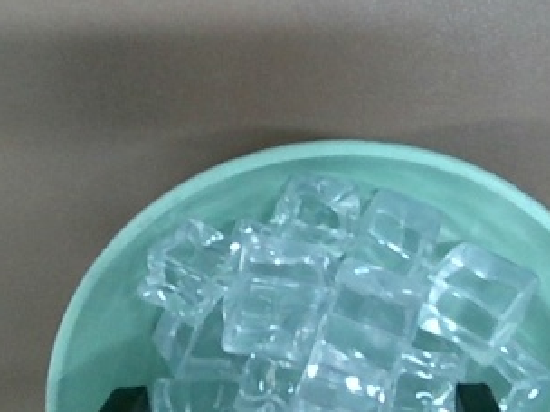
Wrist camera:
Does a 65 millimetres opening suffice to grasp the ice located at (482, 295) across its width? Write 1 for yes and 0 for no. 1
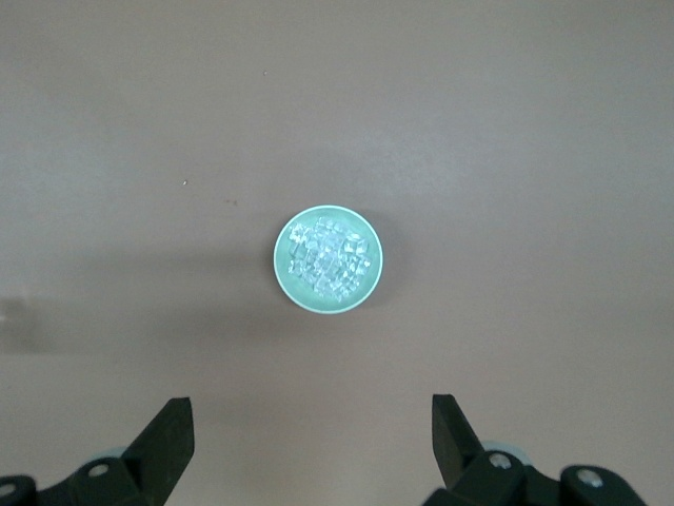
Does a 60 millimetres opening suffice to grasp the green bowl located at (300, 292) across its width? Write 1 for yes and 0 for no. 0
